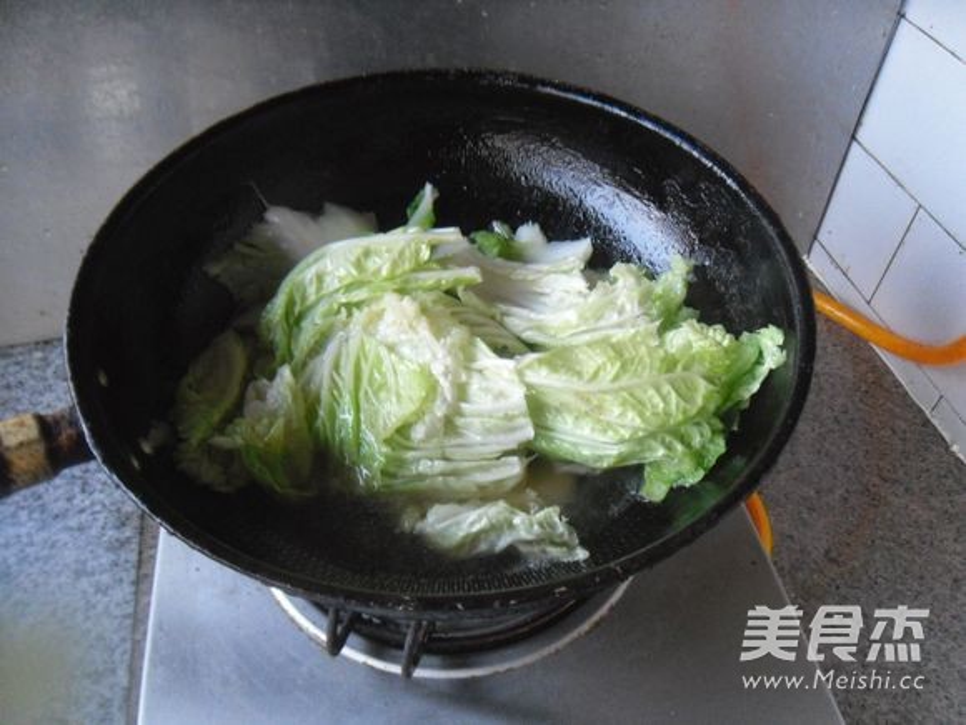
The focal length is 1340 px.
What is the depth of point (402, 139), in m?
0.70
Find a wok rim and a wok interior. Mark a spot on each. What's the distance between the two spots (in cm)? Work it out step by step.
Wok rim: at (490, 595), depth ≈ 52.9 cm
Wok interior: at (378, 177), depth ≈ 70.7 cm
Gap in the image plane ≈ 19.8 cm
Depth gap = 70.7 − 52.9 = 17.8 cm
Distance = √(gap in the image plane² + depth gap²) = √(19.8² + 17.8²) = 26.6 cm
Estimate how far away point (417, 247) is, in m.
0.64
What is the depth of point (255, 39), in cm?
74.7
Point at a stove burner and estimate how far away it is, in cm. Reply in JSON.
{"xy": [448, 639], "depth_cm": 63.1}
